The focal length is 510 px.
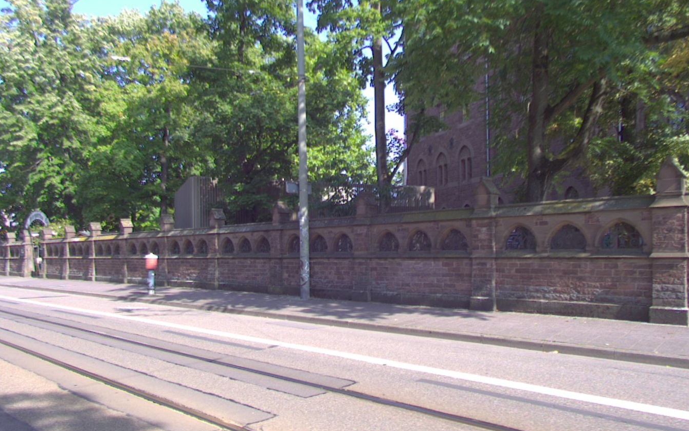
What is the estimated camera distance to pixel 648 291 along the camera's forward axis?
9.18 m

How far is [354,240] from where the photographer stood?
544 inches

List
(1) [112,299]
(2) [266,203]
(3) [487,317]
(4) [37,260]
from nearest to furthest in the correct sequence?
1. (3) [487,317]
2. (1) [112,299]
3. (2) [266,203]
4. (4) [37,260]

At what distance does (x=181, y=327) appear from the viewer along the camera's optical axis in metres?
10.1

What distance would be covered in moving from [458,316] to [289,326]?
3480mm

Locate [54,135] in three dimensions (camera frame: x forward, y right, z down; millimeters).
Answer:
(36465, -20540, -5522)

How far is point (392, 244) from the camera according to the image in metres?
13.3

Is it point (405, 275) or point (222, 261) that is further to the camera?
point (222, 261)

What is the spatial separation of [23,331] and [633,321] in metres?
11.3

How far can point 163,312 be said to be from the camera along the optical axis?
1354 cm

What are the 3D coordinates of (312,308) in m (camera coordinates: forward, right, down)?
(12.83, -0.80, 2.27)

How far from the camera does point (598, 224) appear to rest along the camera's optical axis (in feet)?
32.2

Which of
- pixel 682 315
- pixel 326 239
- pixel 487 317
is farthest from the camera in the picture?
pixel 326 239

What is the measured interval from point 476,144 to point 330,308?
24.8 m

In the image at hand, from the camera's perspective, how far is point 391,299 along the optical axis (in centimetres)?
1290

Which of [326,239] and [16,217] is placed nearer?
[326,239]

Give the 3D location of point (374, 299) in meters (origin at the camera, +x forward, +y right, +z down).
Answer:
(13.30, 0.78, 2.14)

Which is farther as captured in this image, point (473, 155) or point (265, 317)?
point (473, 155)

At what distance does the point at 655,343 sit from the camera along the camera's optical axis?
743 cm

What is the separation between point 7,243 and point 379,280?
130ft

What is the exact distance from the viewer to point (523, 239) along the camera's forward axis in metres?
12.7

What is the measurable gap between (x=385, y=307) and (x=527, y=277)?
3.39 metres

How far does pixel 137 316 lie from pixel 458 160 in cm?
2832
